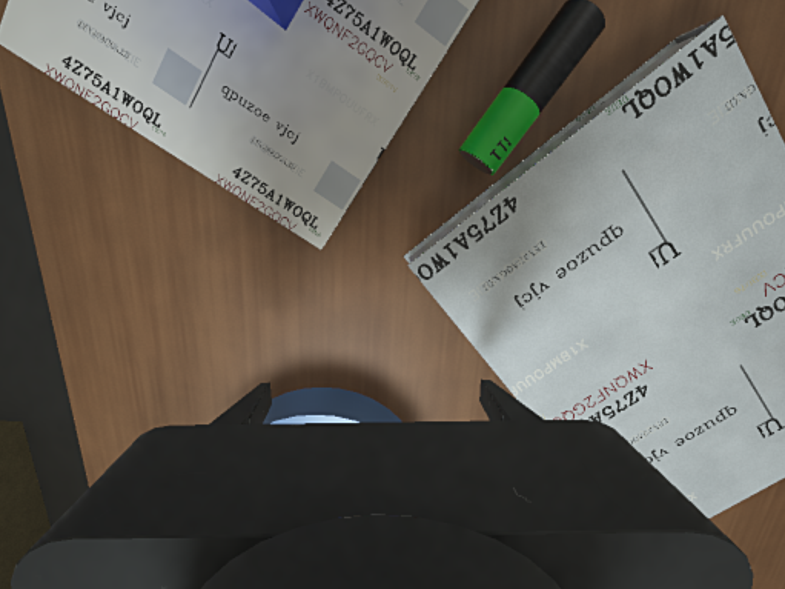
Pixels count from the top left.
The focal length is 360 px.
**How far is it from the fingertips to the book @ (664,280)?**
Distance is 133 millimeters.

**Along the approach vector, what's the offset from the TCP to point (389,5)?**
19 millimeters forward.

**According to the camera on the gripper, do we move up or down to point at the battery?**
Go up to aim at the battery.

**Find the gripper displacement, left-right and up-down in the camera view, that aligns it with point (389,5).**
I'd say 5 millimeters right and 147 millimeters up.

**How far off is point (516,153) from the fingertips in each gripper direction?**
Approximately 63 millimeters right, 97 millimeters up and 36 millimeters forward.

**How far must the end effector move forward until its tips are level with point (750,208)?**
16 millimeters.

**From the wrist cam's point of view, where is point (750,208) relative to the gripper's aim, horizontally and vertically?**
Adjust 153 millimeters right and 74 millimeters up.

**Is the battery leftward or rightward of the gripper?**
Right.

